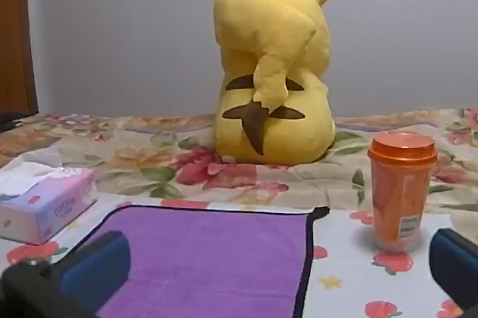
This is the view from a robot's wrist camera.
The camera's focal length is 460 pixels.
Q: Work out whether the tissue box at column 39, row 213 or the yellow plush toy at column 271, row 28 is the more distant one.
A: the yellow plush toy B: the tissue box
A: A
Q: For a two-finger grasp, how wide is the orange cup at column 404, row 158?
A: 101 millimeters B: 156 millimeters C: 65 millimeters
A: C
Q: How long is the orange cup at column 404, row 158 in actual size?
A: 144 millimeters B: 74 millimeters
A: A
